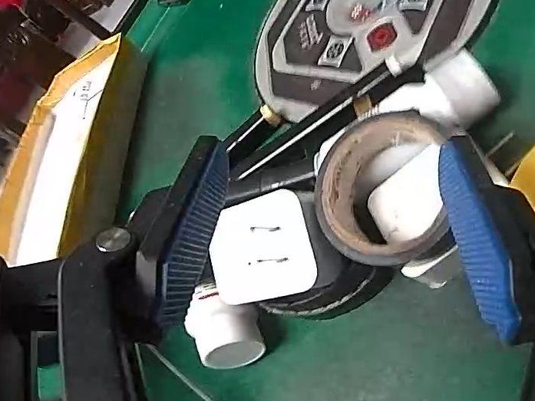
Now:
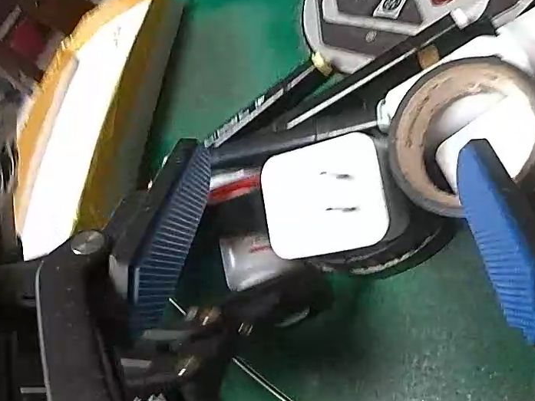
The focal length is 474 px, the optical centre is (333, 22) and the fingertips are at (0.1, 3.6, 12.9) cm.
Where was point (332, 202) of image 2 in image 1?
[264, 254]
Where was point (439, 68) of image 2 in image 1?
[360, 123]
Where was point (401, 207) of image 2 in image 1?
[332, 256]
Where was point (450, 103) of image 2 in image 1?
[376, 154]
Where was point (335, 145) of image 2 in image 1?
[266, 200]
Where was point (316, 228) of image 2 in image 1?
[253, 278]
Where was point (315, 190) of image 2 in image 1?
[249, 243]
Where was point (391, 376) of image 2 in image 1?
out of view
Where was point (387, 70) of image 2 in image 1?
[326, 120]
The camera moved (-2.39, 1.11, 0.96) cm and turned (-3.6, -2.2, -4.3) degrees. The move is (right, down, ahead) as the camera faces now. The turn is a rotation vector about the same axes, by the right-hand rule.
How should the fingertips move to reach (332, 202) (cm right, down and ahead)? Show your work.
Match in image 1: (264, 254)
Lens distortion: too large to triangulate
Depth ≈ 15.1 cm
Right of the camera ≈ 0.0 cm
Down from the camera ≈ 6.1 cm
From the fingertips = (right, down, depth) − fingertips = (0.0, 6.1, 15.1) − (0.1, 3.6, 12.9) = (-0.1, 2.5, 2.2) cm
Between the fingers? no
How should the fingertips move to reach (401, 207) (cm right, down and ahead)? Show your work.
Match in image 1: (332, 256)
Lens distortion: too large to triangulate
Depth ≈ 14.9 cm
Right of the camera ≈ 2.3 cm
Down from the camera ≈ 6.2 cm
From the fingertips = (right, down, depth) − fingertips = (2.3, 6.2, 14.9) − (0.1, 3.6, 12.9) = (2.2, 2.6, 2.0) cm
Between the fingers? no
